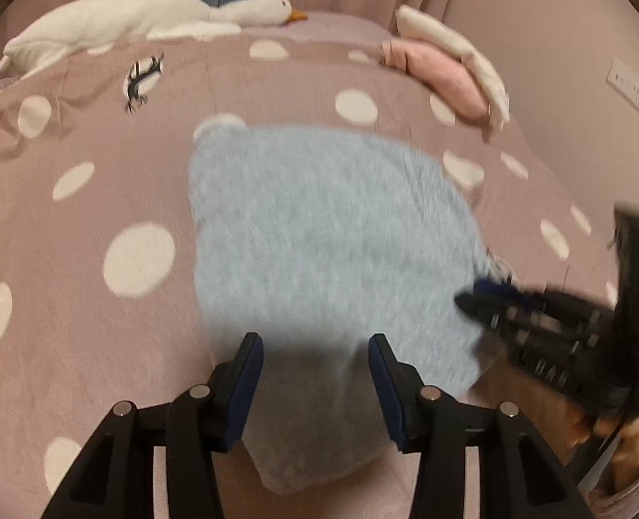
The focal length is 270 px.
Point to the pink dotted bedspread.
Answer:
[74, 337]

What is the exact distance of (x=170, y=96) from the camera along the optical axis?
0.921ft

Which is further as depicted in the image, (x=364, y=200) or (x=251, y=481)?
(x=364, y=200)

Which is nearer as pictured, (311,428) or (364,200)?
(311,428)

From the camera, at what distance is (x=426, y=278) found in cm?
17.5

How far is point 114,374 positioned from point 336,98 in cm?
40.9

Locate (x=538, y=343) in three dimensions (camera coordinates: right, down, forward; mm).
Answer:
(116, 42, 105)

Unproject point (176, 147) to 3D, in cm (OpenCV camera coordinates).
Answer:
(-16.3, -13.0, 26.5)

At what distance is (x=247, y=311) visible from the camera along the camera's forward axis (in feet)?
0.437

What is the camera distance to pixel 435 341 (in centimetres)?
15.9

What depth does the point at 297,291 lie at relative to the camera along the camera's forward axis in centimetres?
14.2

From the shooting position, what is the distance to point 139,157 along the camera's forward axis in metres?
0.248

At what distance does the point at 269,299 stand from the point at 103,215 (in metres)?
0.199

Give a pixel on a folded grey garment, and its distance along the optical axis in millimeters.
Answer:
(319, 230), 162 millimeters

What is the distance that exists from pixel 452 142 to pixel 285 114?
260mm

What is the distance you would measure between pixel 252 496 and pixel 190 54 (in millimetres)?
500

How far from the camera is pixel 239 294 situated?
0.137 m

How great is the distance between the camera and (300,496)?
10.7 cm
